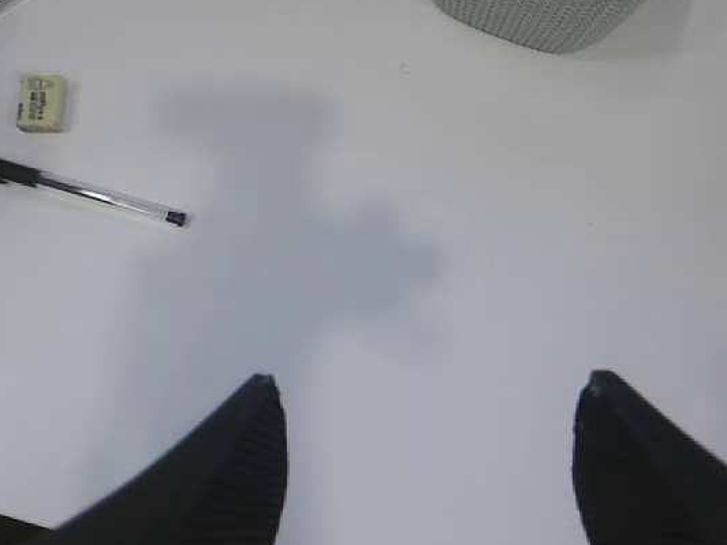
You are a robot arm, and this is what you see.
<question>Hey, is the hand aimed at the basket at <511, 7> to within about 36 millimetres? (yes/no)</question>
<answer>no</answer>
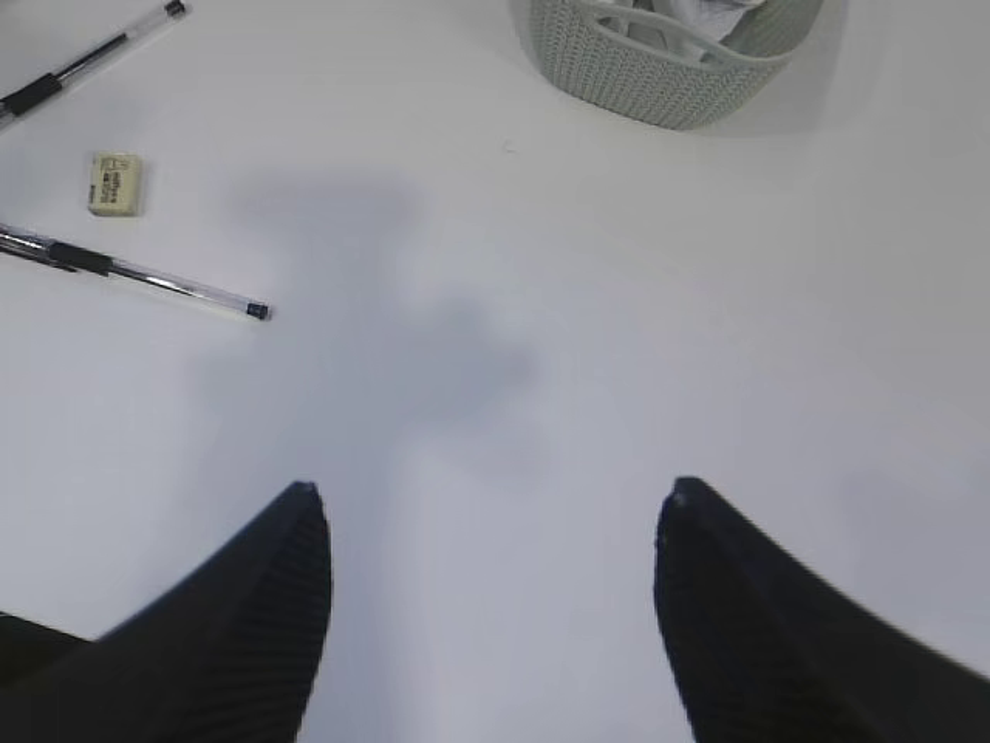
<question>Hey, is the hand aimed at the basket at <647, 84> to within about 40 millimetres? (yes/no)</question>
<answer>no</answer>
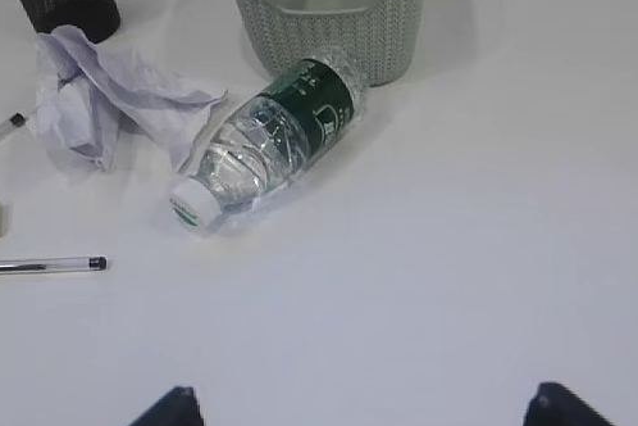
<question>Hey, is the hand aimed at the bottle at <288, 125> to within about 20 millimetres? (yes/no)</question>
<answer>no</answer>
